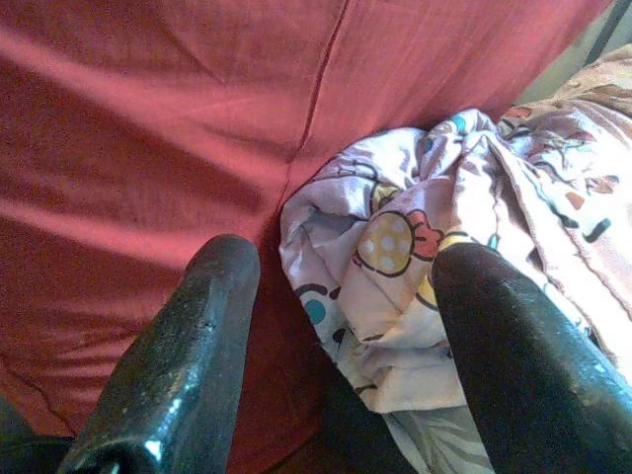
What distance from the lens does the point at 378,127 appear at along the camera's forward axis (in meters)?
0.36

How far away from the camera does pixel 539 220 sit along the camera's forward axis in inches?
11.69

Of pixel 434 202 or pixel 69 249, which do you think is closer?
pixel 69 249

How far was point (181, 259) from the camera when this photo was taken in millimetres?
243

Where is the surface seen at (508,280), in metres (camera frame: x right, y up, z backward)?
(0.037, -0.009, -0.075)

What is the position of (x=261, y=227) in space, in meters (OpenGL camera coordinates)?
(-0.043, 0.006, -0.313)

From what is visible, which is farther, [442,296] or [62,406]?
[62,406]

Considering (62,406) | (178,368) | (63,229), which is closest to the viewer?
(178,368)

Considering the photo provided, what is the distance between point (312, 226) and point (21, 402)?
0.24 metres

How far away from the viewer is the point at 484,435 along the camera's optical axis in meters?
0.08

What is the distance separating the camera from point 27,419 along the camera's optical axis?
0.970ft

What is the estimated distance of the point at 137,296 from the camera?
0.786ft

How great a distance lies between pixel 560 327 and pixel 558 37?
0.49 m

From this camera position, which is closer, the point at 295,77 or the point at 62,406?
the point at 295,77

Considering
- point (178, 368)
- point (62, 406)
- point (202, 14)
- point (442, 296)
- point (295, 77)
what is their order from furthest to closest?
point (62, 406), point (295, 77), point (202, 14), point (442, 296), point (178, 368)

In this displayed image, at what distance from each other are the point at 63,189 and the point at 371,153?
23.9 centimetres

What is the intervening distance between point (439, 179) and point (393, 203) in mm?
49

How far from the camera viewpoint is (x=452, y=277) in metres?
0.09

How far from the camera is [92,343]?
9.79 inches

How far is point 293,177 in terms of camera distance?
297 mm

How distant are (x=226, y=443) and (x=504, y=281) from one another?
0.06m

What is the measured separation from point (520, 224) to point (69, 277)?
0.29 metres

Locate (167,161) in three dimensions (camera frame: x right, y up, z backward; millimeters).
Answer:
(-69, 34, -185)
